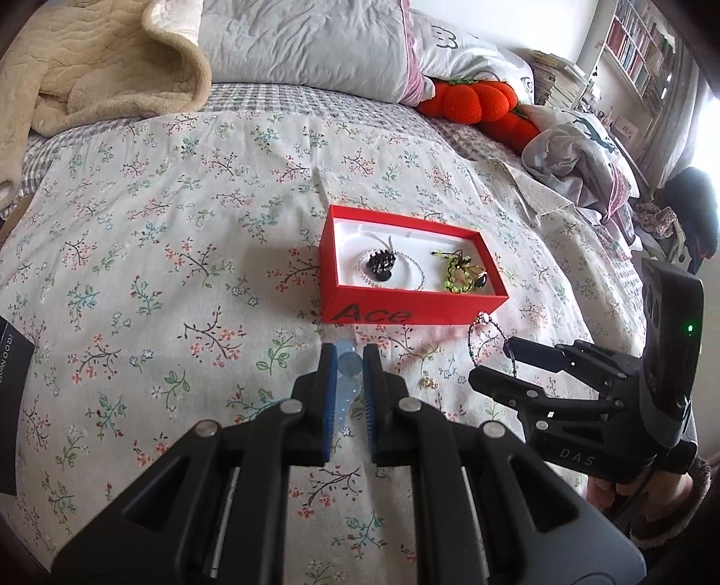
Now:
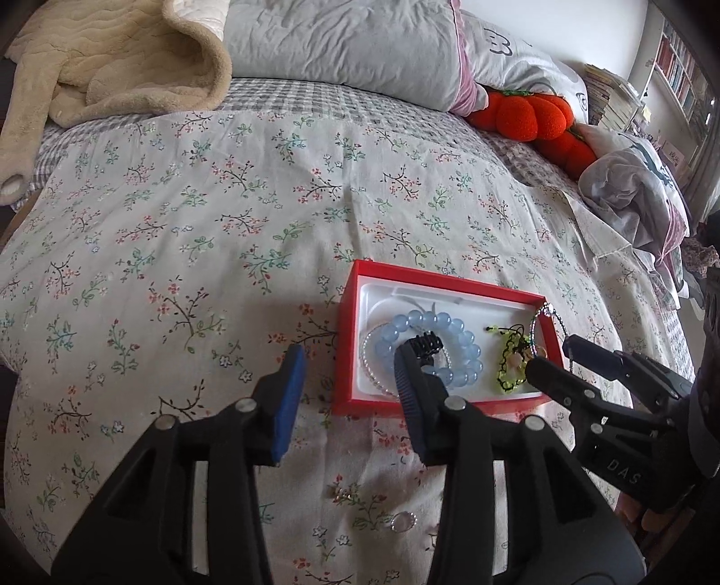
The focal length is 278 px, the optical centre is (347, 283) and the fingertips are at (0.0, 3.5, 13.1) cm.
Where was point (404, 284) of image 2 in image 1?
[367, 222]
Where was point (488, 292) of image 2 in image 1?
[432, 228]
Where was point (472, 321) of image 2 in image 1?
[420, 248]
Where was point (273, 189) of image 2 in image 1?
[255, 173]
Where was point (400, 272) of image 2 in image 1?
[364, 213]
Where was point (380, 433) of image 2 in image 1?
[361, 334]
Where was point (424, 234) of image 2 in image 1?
[379, 199]
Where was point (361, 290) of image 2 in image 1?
[336, 227]
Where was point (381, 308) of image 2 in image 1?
[352, 241]
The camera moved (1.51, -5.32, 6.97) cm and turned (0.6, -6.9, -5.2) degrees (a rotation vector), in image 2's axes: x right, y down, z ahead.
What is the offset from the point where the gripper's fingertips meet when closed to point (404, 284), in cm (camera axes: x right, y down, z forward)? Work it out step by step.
In image 1: (367, 222)
Lens distortion: small
Without the rotation = (367, 222) rotated by (-0.6, 6.9, 5.2) degrees = (406, 228)
Parallax in y = 228 - 284 = -56 px
Pixels from centre = 228 - 283 = -55 px
Depth = (focal length * move down - pixels from centre * move ahead) / parallax = (278 * (-5.32) - (-55) * 6.97) / (-56) = (-1478.96 - (-383.35)) / (-56) = -1095.61 / (-56) = 19.6 cm
Right of the camera = (x - centre x) * depth / focal length = (404 - 347) * 19.6 / 278 = 4.0 cm
Down from the camera = (y - centre y) * depth / focal length = (284 - 283) * 19.6 / 278 = 0.1 cm
Offset = (right, down, depth) - fingertips = (4.0, 0.1, 19.6) - (0.0, 3.5, 13.1) = (4.0, -3.4, 6.5) cm
Would the fingertips close on that exact spot? no
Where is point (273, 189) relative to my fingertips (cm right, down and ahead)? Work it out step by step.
In image 1: (255, 173)
Lens distortion: too large to triangulate
Depth: about 31.4 cm
Right of the camera: about -9.0 cm
Down from the camera: about -11.4 cm
Offset = (right, down, depth) - fingertips = (-9.0, -11.4, 31.4) - (0.0, 3.5, 13.1) = (-9.0, -14.9, 18.3) cm
Would the fingertips close on that exact spot? no
